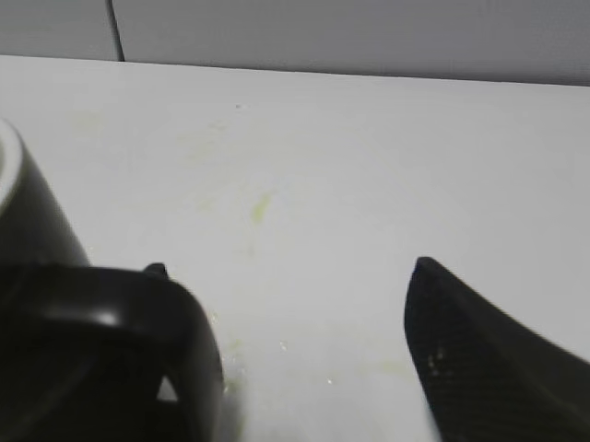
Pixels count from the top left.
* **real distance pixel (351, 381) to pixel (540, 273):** 3.5 inches
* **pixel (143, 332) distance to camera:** 2.9 inches
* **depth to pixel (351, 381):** 5.5 inches
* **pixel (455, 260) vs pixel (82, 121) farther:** pixel (82, 121)
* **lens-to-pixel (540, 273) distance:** 6.8 inches
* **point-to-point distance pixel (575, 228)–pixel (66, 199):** 8.8 inches
